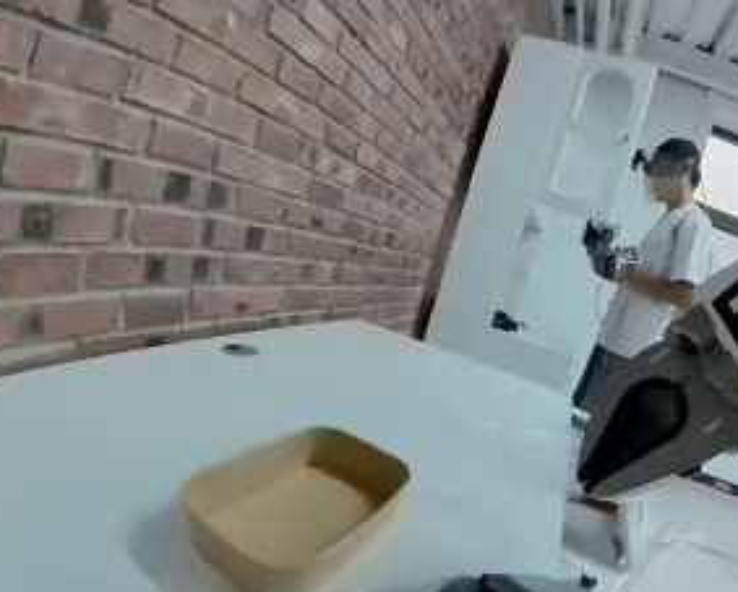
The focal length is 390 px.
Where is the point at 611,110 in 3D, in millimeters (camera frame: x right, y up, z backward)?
(927, 817, -1401)

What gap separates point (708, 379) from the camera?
0.176m

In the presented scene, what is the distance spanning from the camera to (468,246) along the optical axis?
1.538 meters

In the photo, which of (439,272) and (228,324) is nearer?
(228,324)

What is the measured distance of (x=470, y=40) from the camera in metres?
1.306

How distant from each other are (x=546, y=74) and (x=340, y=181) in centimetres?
105.8

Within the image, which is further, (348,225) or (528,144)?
(528,144)

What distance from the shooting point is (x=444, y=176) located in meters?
1.502

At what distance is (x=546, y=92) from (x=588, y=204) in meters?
0.500

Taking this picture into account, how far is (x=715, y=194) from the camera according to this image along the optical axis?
229.0 cm

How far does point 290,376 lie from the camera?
2.017 feet

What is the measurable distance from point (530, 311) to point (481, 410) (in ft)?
6.919

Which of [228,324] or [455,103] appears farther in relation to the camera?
[455,103]

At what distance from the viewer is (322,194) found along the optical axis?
0.923 meters

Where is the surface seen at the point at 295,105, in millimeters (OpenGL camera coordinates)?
(-147, 360, -766)

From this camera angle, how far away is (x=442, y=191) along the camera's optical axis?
153.0 centimetres

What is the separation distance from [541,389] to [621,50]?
257.5 centimetres
